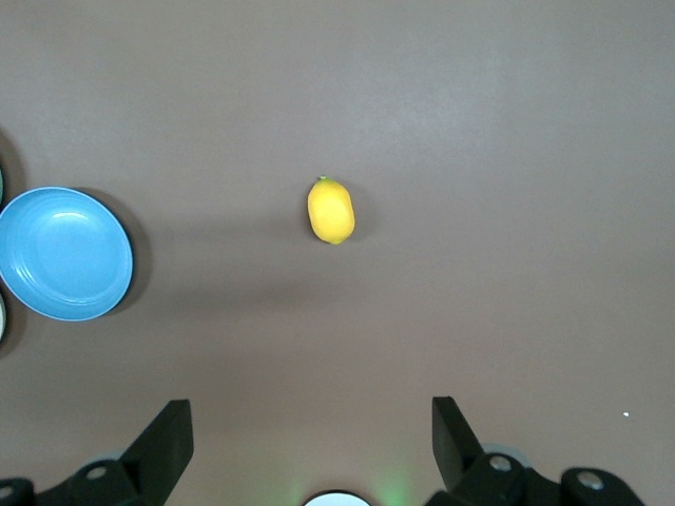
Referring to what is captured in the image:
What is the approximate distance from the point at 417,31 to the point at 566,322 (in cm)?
47.3

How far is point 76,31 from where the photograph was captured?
535 millimetres

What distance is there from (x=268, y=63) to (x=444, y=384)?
21.20 inches

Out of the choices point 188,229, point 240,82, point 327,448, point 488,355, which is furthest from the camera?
point 327,448

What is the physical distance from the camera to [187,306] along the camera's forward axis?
0.62 meters

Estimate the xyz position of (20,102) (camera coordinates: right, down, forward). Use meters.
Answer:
(-0.438, -0.209, 0.555)

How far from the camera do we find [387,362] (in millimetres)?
636

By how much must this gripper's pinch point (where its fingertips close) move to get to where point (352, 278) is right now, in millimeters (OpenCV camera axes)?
(30, -24, 443)

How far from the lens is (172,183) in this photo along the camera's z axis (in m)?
0.58

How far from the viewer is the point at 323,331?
2.054 feet

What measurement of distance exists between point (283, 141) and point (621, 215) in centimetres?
49.3

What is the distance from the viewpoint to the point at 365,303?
24.21 inches

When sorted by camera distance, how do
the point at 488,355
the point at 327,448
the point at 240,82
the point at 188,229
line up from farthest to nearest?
1. the point at 327,448
2. the point at 488,355
3. the point at 188,229
4. the point at 240,82

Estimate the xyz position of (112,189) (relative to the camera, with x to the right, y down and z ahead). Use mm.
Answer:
(-326, -94, 581)

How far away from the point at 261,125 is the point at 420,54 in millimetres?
233

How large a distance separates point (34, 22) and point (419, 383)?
0.74 metres

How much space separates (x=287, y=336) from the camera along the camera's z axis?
62.9cm

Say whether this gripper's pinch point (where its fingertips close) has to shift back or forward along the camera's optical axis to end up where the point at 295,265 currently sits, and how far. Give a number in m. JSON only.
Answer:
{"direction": "forward", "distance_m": 0.439}

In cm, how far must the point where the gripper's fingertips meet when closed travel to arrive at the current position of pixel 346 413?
53.2

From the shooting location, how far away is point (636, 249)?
590mm

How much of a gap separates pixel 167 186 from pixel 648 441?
856 millimetres

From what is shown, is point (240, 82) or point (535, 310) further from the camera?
point (535, 310)

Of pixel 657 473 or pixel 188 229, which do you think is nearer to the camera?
pixel 188 229

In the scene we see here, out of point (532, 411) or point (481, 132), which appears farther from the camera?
point (532, 411)

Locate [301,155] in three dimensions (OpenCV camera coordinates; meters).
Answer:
(-0.054, -0.138, 0.567)

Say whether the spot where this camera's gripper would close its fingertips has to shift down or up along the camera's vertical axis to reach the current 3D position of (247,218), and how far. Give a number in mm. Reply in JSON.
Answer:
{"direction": "up", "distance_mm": 112}

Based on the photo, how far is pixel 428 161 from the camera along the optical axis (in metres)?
0.57
